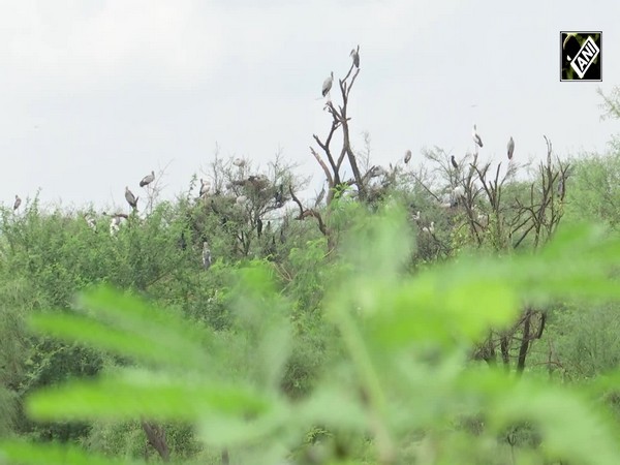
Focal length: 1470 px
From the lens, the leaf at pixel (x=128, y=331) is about 332 mm away.
